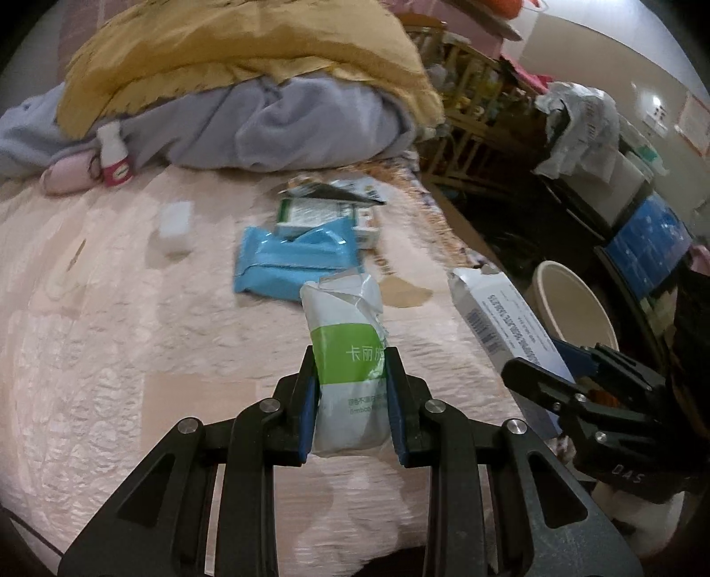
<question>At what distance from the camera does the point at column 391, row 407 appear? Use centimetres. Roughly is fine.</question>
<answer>roughly 9 cm</answer>
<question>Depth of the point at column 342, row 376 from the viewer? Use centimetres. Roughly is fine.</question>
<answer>roughly 10 cm</answer>
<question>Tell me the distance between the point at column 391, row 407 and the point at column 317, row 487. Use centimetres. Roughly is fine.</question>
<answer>roughly 10 cm</answer>
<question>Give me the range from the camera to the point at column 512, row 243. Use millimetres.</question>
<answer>roughly 1287 mm</answer>
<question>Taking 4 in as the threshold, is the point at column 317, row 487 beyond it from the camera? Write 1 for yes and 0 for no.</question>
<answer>1</answer>
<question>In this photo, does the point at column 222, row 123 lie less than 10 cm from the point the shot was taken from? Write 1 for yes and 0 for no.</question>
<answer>0</answer>
